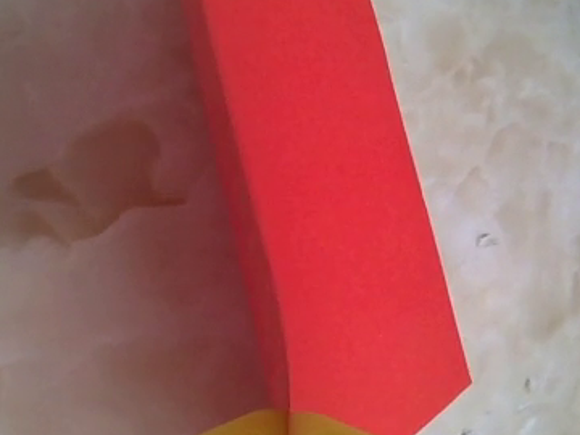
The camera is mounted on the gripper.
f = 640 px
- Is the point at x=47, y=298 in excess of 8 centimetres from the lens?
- Yes.
